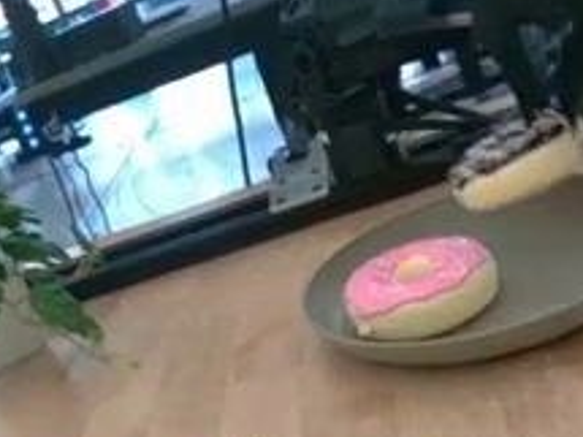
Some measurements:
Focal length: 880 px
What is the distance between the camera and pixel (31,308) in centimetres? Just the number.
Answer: 63.0
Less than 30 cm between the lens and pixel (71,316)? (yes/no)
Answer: No
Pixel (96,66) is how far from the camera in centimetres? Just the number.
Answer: 110.6
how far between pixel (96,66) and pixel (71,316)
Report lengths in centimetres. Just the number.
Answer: 57.6
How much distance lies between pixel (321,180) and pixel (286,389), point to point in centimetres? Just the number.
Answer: 26.8
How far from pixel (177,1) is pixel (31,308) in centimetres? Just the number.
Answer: 59.6
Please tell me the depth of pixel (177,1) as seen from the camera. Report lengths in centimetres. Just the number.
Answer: 112.2
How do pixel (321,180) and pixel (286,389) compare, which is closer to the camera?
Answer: pixel (286,389)
